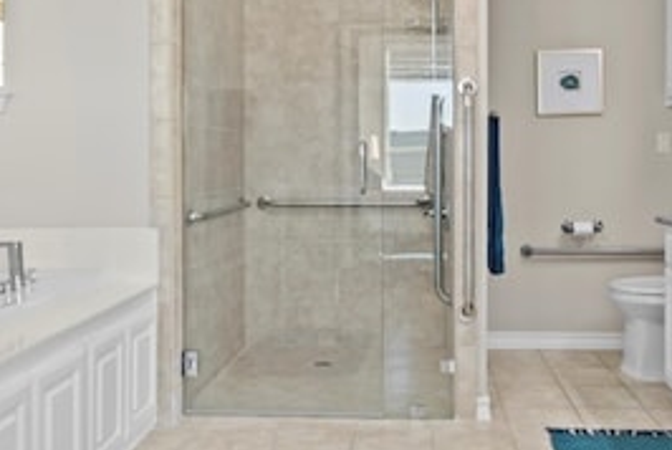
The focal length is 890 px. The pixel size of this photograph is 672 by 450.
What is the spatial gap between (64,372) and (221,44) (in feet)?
5.07

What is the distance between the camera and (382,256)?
3630 mm

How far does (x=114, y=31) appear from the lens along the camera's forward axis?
3227 mm

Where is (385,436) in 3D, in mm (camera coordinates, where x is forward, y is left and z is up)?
(3302, -186, -748)

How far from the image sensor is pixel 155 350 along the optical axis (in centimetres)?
338

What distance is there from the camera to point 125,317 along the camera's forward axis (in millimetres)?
3089

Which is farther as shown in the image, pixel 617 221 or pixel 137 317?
pixel 617 221

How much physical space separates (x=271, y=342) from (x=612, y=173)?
6.47 ft

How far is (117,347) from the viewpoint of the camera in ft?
9.91

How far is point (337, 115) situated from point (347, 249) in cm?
55

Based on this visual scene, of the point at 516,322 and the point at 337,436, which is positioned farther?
the point at 516,322

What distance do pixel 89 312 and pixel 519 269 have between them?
2486 millimetres

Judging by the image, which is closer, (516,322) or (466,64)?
(466,64)

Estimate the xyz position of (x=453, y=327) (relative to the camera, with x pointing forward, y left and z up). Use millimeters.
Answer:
(3485, -462, -388)

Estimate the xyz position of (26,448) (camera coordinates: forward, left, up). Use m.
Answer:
(2.39, 0.78, -0.55)

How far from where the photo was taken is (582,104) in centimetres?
444

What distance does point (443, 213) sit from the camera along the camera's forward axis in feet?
11.3

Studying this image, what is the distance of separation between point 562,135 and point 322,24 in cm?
154

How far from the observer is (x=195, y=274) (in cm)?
353

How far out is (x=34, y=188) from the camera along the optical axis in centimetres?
330

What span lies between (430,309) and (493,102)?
1408 millimetres
